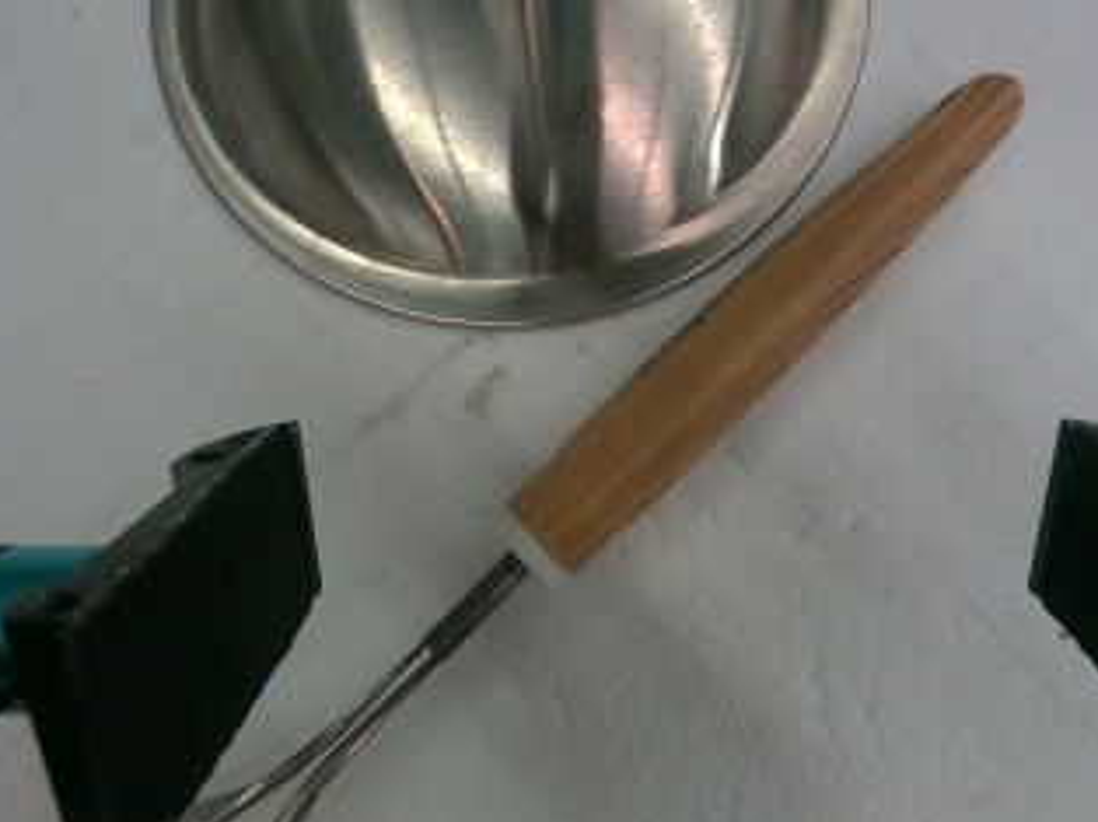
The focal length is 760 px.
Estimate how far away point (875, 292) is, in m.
0.149
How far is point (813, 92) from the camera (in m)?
0.150
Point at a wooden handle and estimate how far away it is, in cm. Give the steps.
Position in the image: (767, 323)
Endpoints: (733, 283), (802, 353)
Apparent span = sqrt((802 - 733)**2 + (353 - 283)**2) = 98 px
True span ~ 1.7 cm
Depth = focal length * true span / apparent span = 760 * 1.7 / 98 = 13.2 cm
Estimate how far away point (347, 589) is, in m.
0.142
